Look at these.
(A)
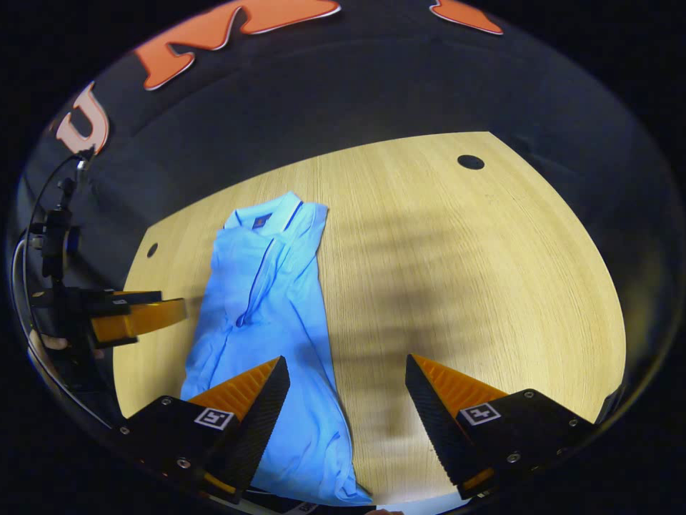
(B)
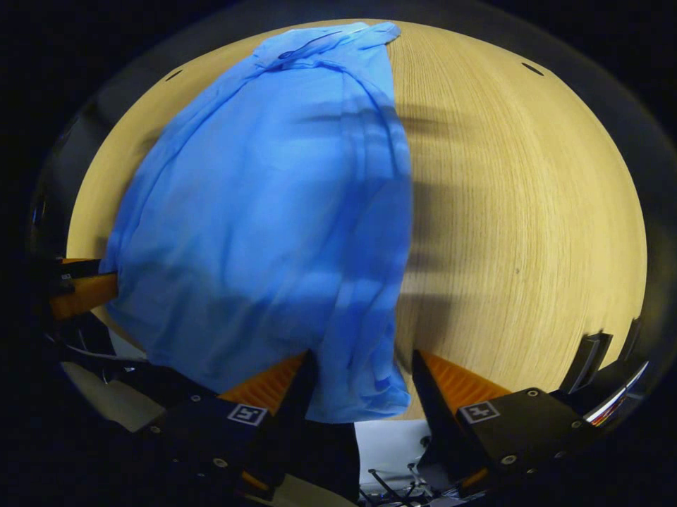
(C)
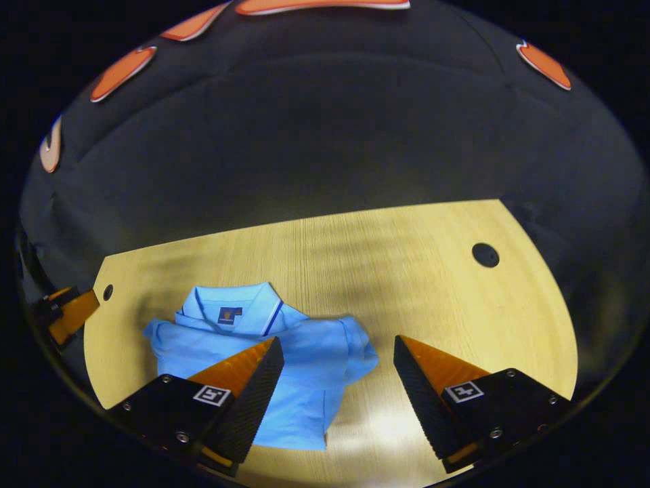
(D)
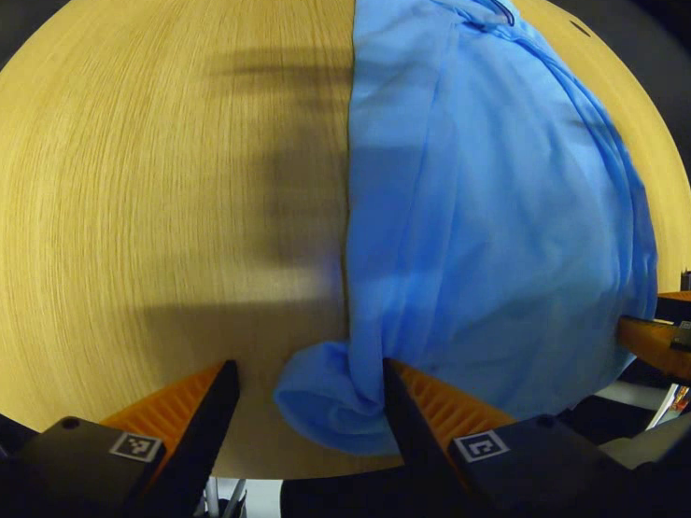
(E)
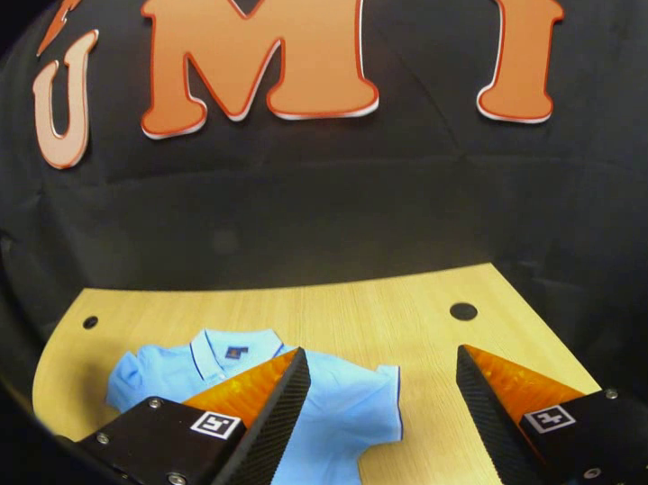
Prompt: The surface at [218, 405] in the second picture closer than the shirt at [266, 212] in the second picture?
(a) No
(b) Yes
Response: b

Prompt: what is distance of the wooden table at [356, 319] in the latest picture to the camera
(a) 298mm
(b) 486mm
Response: b

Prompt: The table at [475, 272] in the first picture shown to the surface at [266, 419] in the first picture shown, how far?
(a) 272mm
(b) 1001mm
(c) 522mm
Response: a

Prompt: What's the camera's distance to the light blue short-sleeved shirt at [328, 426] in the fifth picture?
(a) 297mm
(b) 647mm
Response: a

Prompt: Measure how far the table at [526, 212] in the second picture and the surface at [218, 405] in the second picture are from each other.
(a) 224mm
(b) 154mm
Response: a

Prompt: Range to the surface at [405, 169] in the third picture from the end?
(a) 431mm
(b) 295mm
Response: b

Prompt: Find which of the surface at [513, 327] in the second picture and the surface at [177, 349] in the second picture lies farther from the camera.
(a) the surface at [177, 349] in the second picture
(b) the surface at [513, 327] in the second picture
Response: a

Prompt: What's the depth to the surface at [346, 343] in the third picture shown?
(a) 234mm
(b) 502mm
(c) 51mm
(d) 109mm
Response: a

